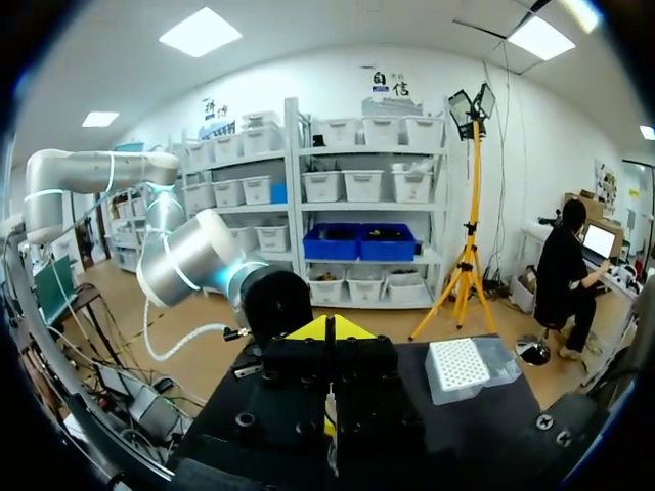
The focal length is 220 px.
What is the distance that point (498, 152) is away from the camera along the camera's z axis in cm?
161.7

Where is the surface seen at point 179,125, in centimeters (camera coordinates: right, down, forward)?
(-209.1, -157.2, 210.4)

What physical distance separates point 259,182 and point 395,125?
45.28 inches

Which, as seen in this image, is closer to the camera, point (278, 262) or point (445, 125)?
point (445, 125)

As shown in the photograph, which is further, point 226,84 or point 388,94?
point 226,84

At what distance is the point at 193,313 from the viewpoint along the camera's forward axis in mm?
1758

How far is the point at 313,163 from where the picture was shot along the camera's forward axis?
1.904m

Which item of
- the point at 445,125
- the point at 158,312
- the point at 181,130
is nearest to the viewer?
the point at 445,125

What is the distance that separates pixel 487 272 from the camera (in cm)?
198.5

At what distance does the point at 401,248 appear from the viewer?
150.9cm

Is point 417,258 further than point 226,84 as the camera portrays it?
No

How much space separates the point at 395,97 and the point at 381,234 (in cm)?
134.6

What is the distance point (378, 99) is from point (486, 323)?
2296 mm

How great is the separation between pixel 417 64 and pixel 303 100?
49.35 inches

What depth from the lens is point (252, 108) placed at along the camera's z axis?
1.941 m

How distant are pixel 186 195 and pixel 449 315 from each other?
2669 mm

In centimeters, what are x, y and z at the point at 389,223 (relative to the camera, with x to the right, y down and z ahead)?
(56.2, -16.1, 206.8)

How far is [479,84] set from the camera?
144.2 cm

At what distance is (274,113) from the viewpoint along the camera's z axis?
157.6cm

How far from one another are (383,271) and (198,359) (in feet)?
5.623

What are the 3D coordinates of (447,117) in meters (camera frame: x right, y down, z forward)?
(0.865, -0.918, 1.257)

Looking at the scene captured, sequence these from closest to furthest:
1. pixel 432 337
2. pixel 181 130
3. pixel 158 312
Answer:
pixel 432 337 → pixel 158 312 → pixel 181 130

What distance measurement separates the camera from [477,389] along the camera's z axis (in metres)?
0.266
